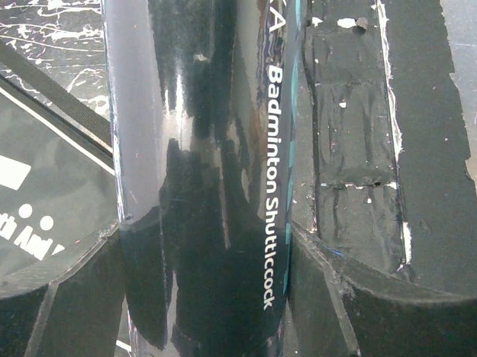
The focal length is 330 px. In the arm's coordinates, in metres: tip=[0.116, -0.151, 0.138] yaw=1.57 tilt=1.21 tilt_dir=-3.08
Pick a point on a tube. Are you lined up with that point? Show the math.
Tube: at (202, 53)
Going straight down, the gripper lands at: (206, 225)
Gap right in the picture ≈ 0.012 m
Gap up in the picture ≈ 0.032 m
Picture right, in the arm's axes = (cos(yaw), sin(yaw)) = (cos(1.57), sin(1.57)) = (0.001, 1.000)
Picture up, in the arm's axes = (-sin(yaw), cos(yaw)) = (-1.000, 0.001)
Move = gap right * picture right + gap up * picture up = 0.012 * (0.001, 1.000) + 0.032 * (-1.000, 0.001) = (-0.032, 0.012) m
Target = tip + move = (0.116, -0.151) + (-0.032, 0.012) = (0.084, -0.139) m
Distance to move = sqrt((-0.032)^2 + 0.012^2) = 0.034 m
Lined up (within 0.02 m)? 0.034 >= 0.02, so no
